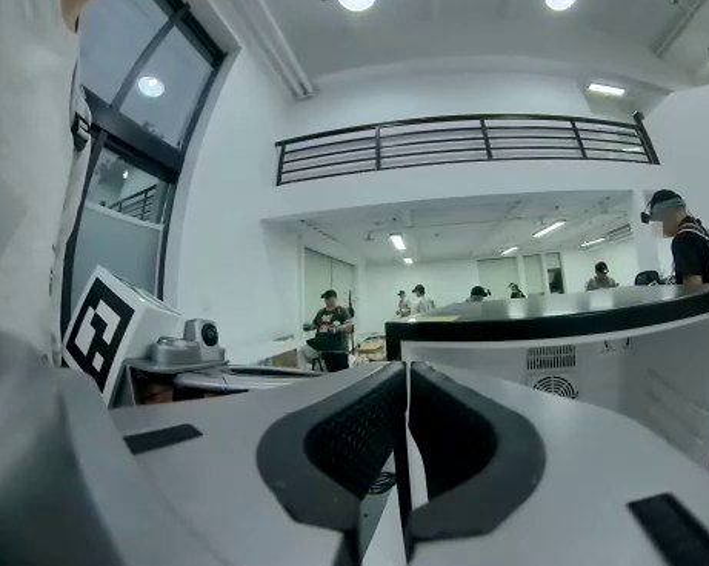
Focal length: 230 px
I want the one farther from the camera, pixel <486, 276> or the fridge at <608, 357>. pixel <486, 276>
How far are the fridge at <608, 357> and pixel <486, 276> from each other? 16.0 ft
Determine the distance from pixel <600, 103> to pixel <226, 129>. 18.9 ft
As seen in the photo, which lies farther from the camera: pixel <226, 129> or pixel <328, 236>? pixel <328, 236>
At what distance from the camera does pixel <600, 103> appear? 5.9 ft
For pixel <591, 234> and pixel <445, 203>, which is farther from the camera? pixel <591, 234>
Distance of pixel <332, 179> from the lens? 9.7 ft
